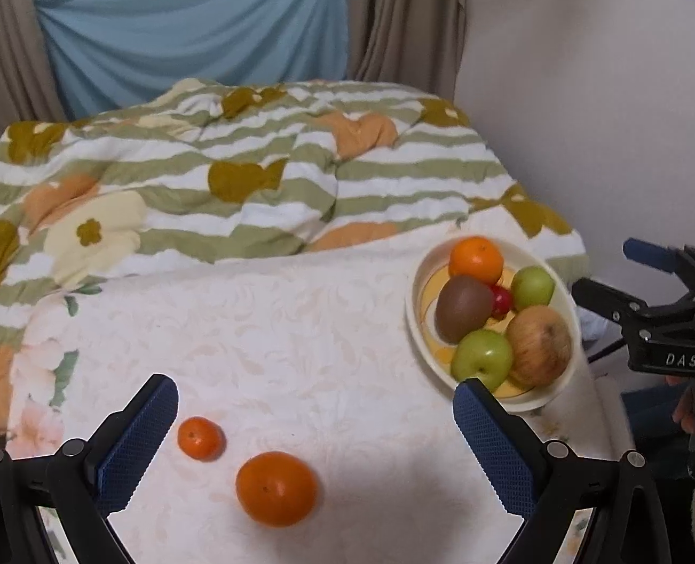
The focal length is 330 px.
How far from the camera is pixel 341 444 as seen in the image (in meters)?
0.245

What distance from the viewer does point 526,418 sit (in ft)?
0.865

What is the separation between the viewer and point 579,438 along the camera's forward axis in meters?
0.245

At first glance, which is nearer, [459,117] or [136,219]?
[136,219]

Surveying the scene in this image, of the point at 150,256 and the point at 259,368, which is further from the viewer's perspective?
the point at 150,256

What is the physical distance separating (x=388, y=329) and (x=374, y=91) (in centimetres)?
103.7

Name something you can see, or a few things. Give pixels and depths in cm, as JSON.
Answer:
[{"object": "striped flowered quilt", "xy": [239, 171], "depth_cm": 65.7}, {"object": "cream bowl", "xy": [418, 283], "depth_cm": 31.4}, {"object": "white patterned cloth", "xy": [293, 331], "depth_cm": 30.1}]

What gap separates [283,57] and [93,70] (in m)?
0.863

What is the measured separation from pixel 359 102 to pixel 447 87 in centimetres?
49.7

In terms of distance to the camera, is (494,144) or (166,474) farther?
(494,144)

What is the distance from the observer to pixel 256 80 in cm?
120.8

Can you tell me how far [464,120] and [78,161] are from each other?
1171mm

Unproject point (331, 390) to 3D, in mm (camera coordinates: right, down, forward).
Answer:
(-13, 93, 272)

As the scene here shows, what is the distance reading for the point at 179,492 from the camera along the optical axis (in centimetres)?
20.3

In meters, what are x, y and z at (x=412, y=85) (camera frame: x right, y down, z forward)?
(0.309, -0.875, 1.258)

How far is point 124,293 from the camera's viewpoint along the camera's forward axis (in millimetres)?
306

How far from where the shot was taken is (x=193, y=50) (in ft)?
3.294

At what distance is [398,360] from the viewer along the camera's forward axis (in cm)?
29.2
